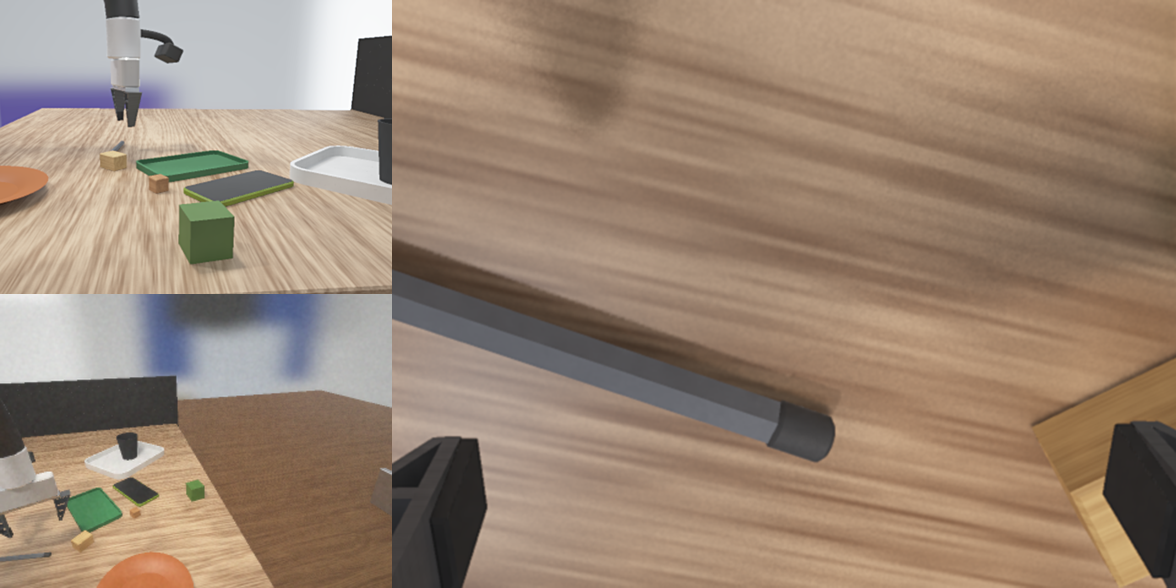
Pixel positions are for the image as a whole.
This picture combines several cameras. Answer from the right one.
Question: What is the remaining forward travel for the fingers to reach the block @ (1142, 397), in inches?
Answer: 2.0 inches

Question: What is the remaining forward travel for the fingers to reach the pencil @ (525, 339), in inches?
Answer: 1.8 inches

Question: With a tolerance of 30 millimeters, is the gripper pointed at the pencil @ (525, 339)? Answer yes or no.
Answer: no

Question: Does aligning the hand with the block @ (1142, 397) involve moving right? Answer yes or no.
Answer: yes

